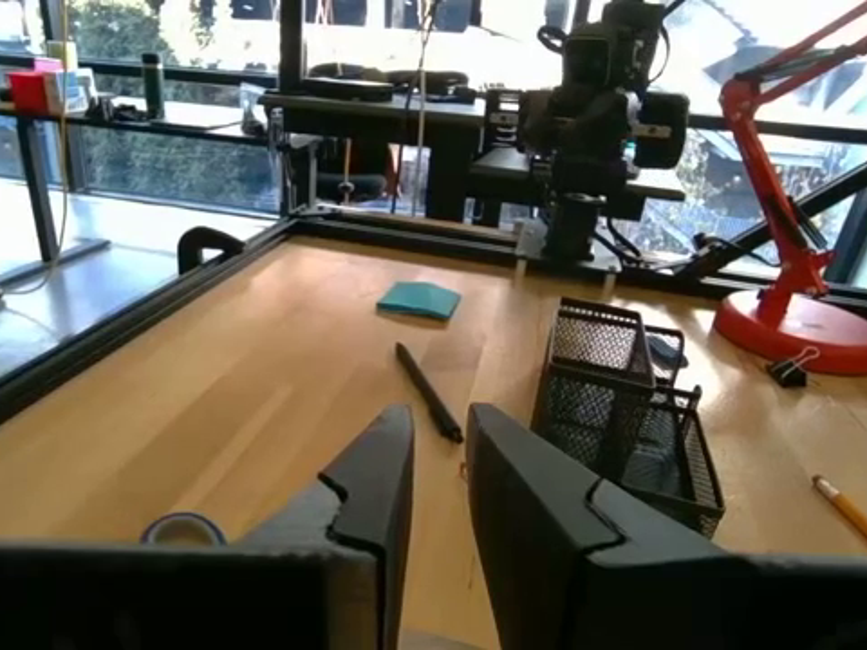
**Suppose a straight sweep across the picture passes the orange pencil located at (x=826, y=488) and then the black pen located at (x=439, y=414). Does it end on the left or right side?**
left

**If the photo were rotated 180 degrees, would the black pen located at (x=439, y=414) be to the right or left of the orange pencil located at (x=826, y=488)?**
right

